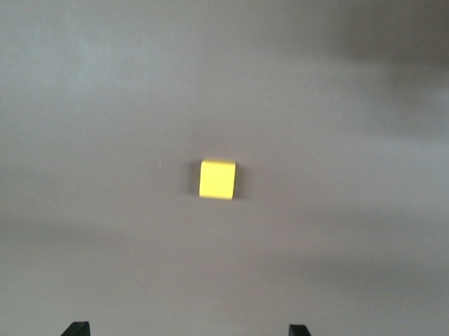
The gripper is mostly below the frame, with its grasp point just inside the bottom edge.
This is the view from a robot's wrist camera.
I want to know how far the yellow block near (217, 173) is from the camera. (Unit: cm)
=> Roughly 49.8 cm.
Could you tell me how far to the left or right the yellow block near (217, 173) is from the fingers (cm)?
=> Right: 1.8 cm.
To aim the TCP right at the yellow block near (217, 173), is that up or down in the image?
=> Up.
